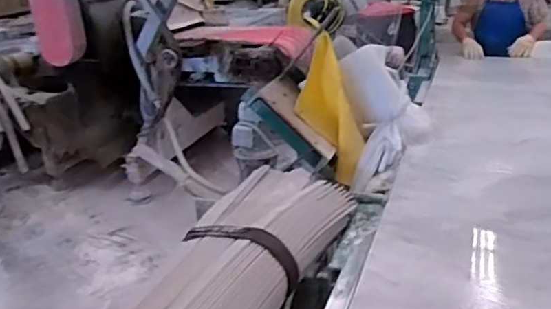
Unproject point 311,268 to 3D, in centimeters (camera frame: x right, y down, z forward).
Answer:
(9.3, 28.4, 136.5)

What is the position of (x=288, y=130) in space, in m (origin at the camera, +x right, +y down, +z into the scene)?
(0.045, -0.077, 1.700)

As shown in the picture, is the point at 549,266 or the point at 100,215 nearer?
the point at 549,266

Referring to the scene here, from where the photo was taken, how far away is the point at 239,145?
8.207ft

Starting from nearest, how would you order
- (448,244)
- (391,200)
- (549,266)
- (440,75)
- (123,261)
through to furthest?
(549,266)
(448,244)
(391,200)
(123,261)
(440,75)

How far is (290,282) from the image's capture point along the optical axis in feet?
4.174

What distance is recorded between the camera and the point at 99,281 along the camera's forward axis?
7.748 ft

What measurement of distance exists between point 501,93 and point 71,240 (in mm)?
2112

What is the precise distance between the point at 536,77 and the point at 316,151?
1.386 m

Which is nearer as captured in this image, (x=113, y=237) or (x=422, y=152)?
(x=422, y=152)

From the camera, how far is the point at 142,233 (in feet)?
8.929

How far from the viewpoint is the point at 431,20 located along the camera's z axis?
98.78 inches

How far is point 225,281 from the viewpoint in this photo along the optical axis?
1.182 metres

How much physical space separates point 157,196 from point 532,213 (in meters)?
2.050

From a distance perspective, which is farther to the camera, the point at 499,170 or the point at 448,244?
the point at 499,170

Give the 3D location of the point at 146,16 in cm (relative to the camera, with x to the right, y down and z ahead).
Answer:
(-65.0, -70.4, 275.3)

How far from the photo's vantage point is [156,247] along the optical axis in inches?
101.52

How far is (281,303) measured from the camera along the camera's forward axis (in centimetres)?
127.5

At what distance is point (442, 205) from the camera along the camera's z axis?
4.184 feet

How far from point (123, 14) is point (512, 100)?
6.424ft

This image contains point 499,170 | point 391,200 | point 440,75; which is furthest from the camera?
point 440,75

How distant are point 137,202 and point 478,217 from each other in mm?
2032

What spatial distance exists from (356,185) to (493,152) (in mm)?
435
